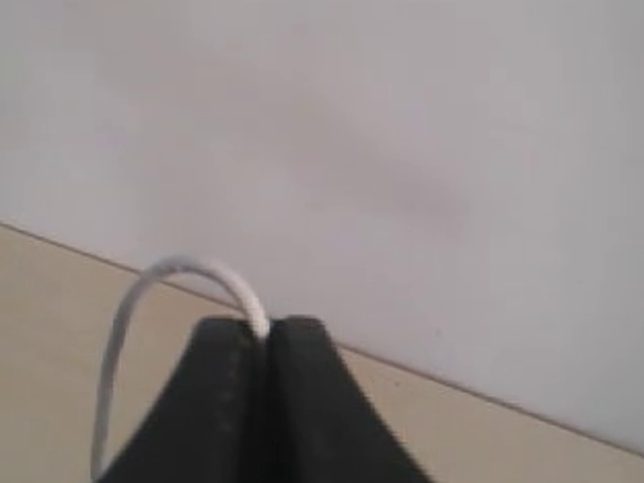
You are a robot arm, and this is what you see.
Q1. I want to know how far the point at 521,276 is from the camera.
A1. 0.620m

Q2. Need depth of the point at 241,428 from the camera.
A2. 0.095m

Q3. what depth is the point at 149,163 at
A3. 0.741m

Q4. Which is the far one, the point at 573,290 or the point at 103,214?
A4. The point at 103,214

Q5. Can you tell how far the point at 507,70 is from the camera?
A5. 0.529m

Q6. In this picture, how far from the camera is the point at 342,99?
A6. 0.600m

